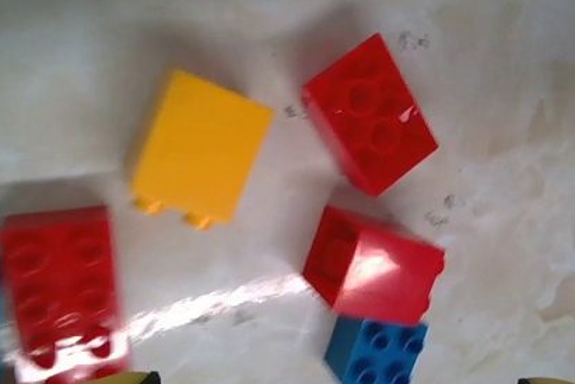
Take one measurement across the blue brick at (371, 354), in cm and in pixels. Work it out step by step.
Physical size ≈ 3.8 cm
Endpoints: (325, 350), (416, 358)
Apparent size = √((416 - 325)² + (358 - 350)²) = 91 px
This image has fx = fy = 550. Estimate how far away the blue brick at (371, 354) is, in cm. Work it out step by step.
Depth = focal length · physical size / apparent size = 550 · 3.8 / 91 = 23.0 cm
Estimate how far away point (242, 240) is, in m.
0.21
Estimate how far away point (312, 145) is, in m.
0.21
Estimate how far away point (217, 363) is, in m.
0.21
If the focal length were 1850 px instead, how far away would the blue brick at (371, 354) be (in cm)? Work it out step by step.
Depth = focal length · physical size / apparent size = 1850 · 3.8 / 91 = 77.3 cm
